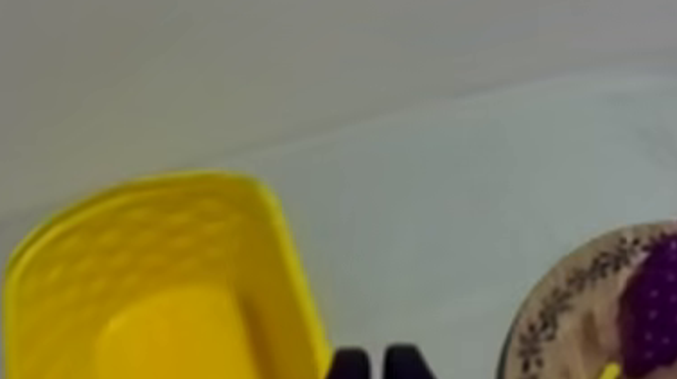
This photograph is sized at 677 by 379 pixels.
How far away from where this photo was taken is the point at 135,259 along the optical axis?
1.663 ft

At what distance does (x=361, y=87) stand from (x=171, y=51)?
0.19 metres

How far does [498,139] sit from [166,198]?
33.7 cm

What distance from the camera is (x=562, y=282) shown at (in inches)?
20.55

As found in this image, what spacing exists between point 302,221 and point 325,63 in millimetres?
149

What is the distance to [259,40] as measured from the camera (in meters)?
0.60

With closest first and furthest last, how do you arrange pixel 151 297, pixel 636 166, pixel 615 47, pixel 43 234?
pixel 43 234 < pixel 151 297 < pixel 636 166 < pixel 615 47

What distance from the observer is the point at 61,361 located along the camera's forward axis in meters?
0.45

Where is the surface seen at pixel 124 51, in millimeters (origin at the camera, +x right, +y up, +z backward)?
(-183, 119, -567)

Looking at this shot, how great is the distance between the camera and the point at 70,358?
0.47 metres

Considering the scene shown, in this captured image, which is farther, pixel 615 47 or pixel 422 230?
pixel 615 47

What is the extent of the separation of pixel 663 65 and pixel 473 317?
433 mm

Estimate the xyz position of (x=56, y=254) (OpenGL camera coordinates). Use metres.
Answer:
(-0.200, -0.044, -0.461)

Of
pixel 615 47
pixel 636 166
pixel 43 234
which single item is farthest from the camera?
pixel 615 47

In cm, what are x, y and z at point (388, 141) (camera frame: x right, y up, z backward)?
(4.9, 4.7, -67.3)

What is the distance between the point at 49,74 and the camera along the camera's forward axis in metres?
0.56

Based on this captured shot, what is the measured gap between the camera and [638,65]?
29.26 inches

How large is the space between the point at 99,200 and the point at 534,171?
15.23 inches

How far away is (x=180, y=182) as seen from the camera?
0.48m

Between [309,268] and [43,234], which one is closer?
[43,234]

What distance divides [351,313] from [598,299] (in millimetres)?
195

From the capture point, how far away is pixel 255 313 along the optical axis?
0.52 metres

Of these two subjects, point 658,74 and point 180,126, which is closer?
point 180,126
